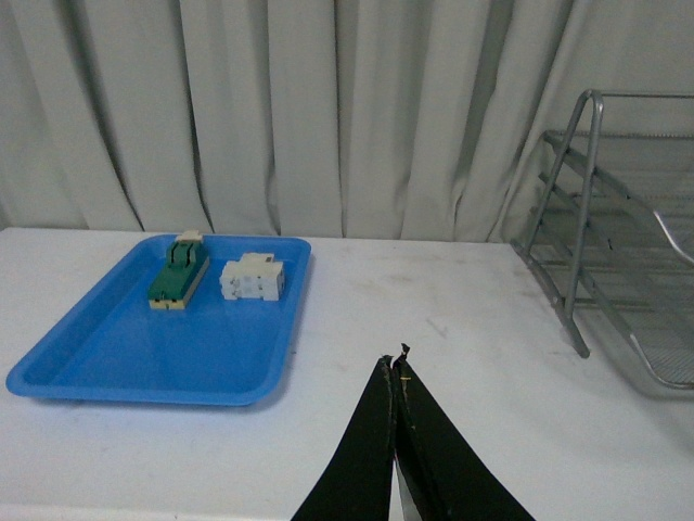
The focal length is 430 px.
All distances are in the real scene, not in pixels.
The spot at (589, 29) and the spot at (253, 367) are five hundred sixty-eight millimetres apart.
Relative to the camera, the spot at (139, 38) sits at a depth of five hundred fifty-six millimetres.
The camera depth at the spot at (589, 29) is five hundred twenty-eight millimetres.
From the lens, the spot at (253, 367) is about four hundred sixty-two millimetres away.
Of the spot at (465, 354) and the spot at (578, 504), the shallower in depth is the spot at (578, 504).
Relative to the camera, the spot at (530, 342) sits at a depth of five hundred nine millimetres.
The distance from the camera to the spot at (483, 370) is four hundred sixty-nine millimetres.
